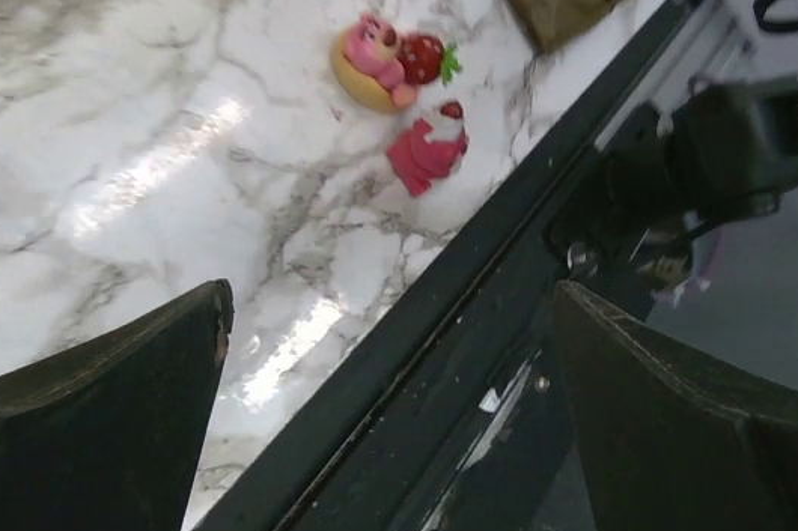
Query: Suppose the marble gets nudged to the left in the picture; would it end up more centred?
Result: no
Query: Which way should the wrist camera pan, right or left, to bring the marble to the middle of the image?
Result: left
